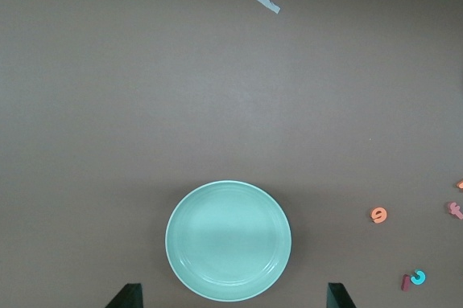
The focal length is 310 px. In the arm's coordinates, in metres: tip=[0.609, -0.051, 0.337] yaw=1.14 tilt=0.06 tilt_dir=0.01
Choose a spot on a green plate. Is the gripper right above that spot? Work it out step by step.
Green plate: pixel (229, 241)
Going straight down, the gripper lands at: (243, 183)
Offset right in the picture ≈ -0.027 m
Offset up in the picture ≈ -0.100 m
Picture right, in the arm's axes = (cos(yaw), sin(yaw)) = (cos(1.14), sin(1.14)) = (0.418, 0.909)
Picture up, in the arm's axes = (-sin(yaw), cos(yaw)) = (-0.909, 0.418)
Move = offset right × picture right + offset up × picture up = -0.027 × (0.418, 0.909) + (-0.100) × (-0.909, 0.418) = (0.080, -0.066) m
New position = tip + move = (0.609, -0.051) + (0.080, -0.066) = (0.689, -0.117) m
Length of the move = √(0.080² + (-0.066)²) = 0.104 m
Lined up (within 0.02 m)? 0.104 ≥ 0.02, so no
